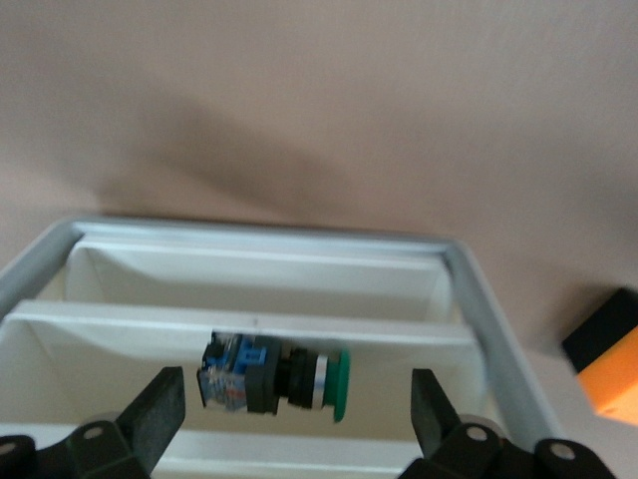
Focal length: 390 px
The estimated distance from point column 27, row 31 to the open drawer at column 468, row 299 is 12 inches.
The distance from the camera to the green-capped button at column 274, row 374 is 8 inches.
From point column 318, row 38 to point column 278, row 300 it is 7 inches.
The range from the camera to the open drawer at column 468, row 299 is 9 inches.
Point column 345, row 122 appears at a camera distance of 9 inches.
